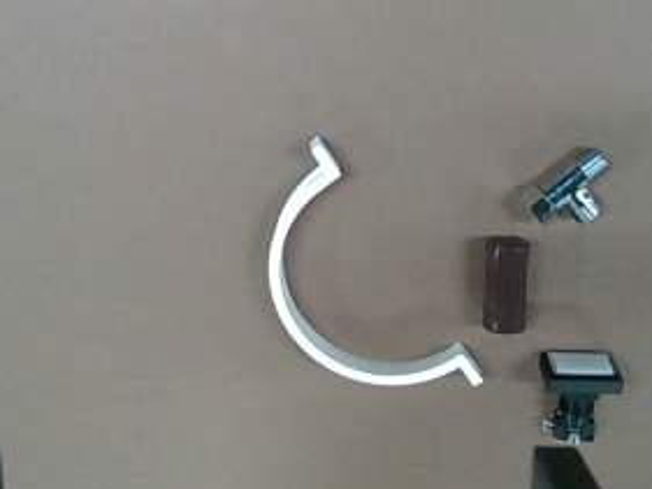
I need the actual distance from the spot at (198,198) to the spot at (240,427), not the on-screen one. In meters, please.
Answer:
Looks like 0.171 m.
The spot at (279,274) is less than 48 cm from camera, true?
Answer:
no
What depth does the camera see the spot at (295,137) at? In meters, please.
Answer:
Roughly 0.603 m from the viewpoint.
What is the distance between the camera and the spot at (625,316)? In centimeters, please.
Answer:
Estimated at 62.9 cm.
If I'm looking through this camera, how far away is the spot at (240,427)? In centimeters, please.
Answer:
66.3 cm.
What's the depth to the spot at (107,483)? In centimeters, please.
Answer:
Close to 67.9 cm.
